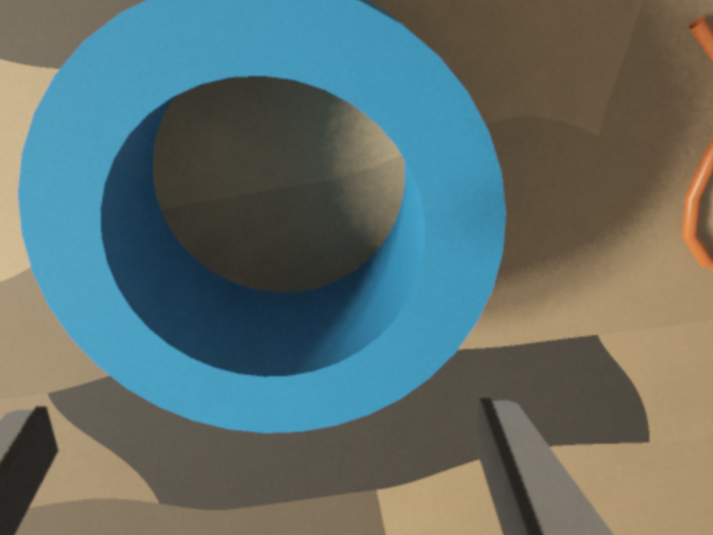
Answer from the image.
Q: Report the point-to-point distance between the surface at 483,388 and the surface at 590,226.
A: Looks like 7cm.
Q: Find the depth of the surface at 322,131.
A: The depth is 19cm.
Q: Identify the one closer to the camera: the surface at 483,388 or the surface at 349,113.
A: The surface at 349,113 is closer to the camera.
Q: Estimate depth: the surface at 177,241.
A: It's about 20cm away.
